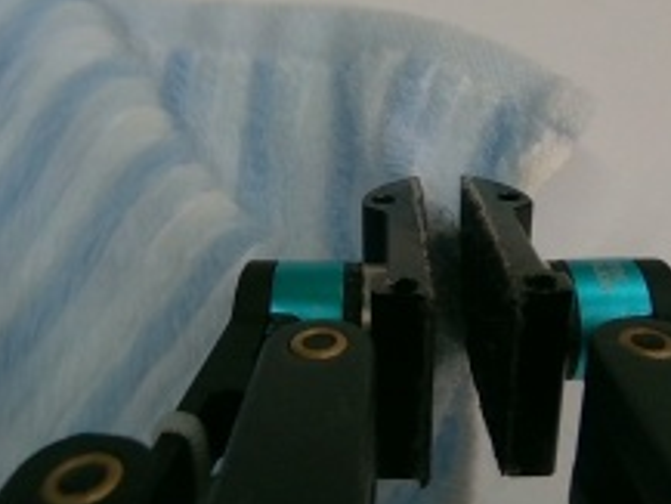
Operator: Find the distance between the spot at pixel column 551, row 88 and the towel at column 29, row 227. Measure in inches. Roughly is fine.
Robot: Roughly 4 inches.
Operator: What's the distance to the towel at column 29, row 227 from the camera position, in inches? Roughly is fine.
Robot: Approximately 4 inches.
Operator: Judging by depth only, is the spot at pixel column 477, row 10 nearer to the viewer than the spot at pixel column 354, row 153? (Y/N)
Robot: N
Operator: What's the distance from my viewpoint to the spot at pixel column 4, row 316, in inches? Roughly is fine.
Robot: About 4 inches from the camera.
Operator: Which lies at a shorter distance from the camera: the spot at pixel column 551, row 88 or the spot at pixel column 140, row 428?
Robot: The spot at pixel column 140, row 428.
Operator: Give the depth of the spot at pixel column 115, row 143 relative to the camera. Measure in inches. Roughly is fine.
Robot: Approximately 4 inches.
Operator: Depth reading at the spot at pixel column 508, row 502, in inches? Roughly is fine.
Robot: Maybe 4 inches.
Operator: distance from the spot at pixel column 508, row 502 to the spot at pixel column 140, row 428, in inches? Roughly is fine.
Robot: Roughly 2 inches.
